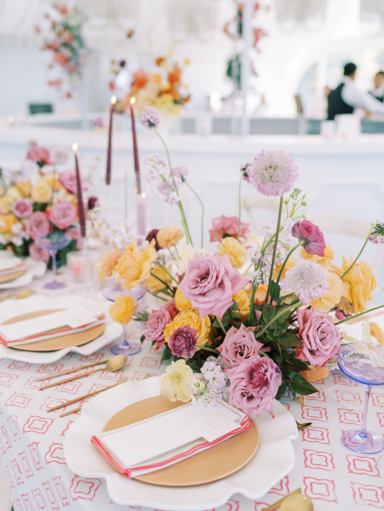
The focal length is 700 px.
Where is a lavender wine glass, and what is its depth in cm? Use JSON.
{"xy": [111, 295], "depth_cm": 152.8}
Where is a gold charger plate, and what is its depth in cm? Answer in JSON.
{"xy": [198, 461], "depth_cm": 116.7}
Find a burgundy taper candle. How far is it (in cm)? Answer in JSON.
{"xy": [135, 146], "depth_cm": 164.9}
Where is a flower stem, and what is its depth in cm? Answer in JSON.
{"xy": [176, 190], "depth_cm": 144.5}
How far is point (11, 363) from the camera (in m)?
1.501
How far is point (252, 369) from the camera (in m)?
1.194
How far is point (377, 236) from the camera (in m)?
1.232
